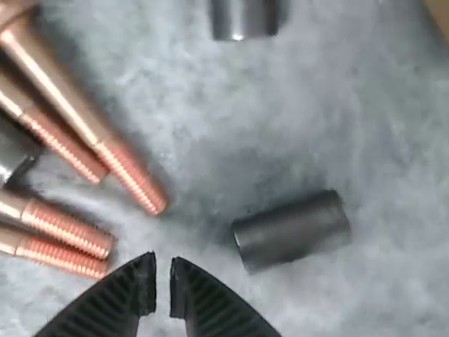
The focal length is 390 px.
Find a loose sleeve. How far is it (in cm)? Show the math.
Position in the image: (290, 228)
Endpoints: (237, 246), (344, 213)
Size in pixels = √((344 − 237)² + (246 − 213)²) = 112 px
True size ≈ 3.5 cm
Distance = focal length × true size / size in pixels = 390 × 3.5 / 112 = 12.2 cm
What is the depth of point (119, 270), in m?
0.117
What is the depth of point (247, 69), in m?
0.116
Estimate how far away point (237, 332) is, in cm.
9.6
